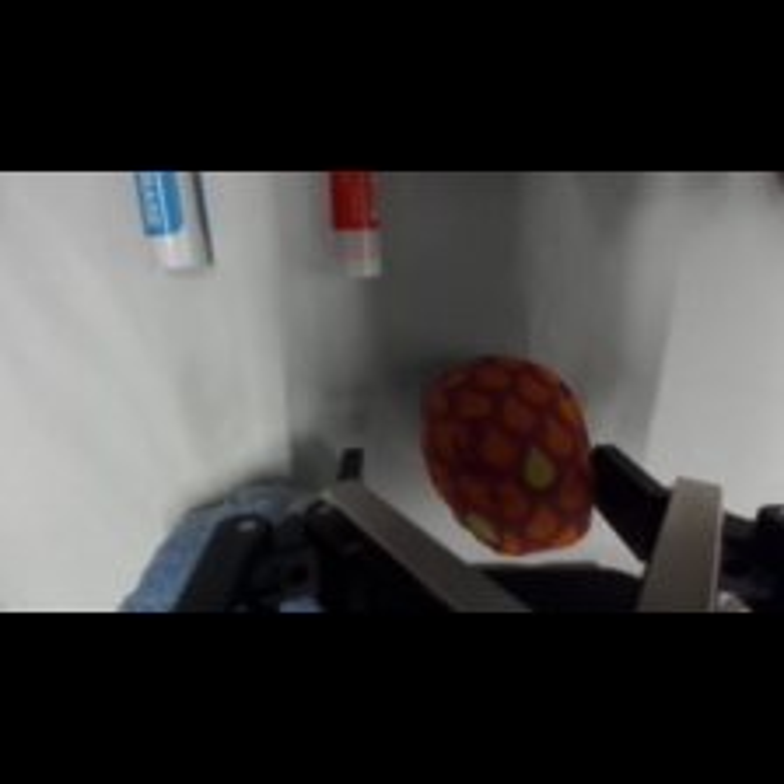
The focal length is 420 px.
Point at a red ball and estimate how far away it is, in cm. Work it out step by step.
Pixel: (509, 446)
Endpoints: (425, 456), (589, 456)
Size in pixels = 589 − 425 = 164 px
Actual size ≈ 5.1 cm
Distance from the camera = focal length × actual size / size in pixels = 420 × 5.1 / 164 = 13.1 cm
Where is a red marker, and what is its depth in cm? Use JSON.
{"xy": [355, 211], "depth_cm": 13.4}
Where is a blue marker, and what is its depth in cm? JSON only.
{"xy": [169, 201], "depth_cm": 13.2}
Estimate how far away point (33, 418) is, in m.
0.167
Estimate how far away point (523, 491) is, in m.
0.124
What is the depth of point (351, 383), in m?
0.166
